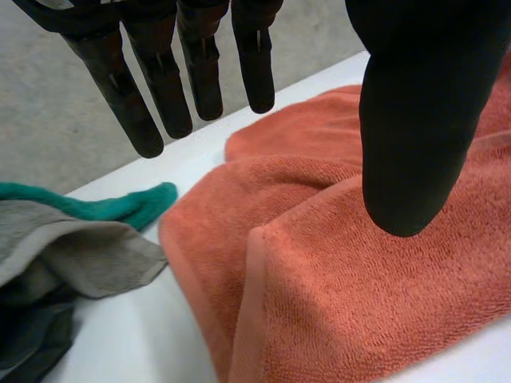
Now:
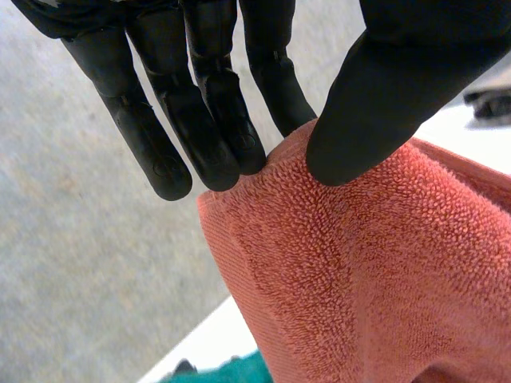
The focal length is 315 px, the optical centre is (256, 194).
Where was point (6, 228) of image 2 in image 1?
out of view
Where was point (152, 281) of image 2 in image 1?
[37, 116]
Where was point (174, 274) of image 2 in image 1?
[68, 117]
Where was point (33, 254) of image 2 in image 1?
out of view
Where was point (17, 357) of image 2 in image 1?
out of view
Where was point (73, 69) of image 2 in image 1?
out of view
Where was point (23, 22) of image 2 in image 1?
out of view
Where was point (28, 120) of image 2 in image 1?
out of view
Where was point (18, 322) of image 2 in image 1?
out of view
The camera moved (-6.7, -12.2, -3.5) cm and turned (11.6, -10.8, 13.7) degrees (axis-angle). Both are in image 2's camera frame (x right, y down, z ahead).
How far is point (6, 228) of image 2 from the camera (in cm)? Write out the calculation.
Same point in image 1: out of view, so can't triangulate
Depth ~ 57.2 cm
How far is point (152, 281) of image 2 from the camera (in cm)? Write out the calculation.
Same point in image 1: (37, 116)
Lens distortion: small
Without the rotation = (37, 116) rotated by (-11.6, 10.8, -13.7) degrees = (114, 226)
Parallax in y = 226 - 281 = -55 px
Pixels from centre = 226 - 194 = 32 px
Depth = (focal length * move down - pixels from centre * move ahead) / parallax = (315 * (-12.2) - 32 * (-3.5)) / (-55) = (-3843 - (-112)) / (-55) = -3731 / (-55) = 67.8 cm
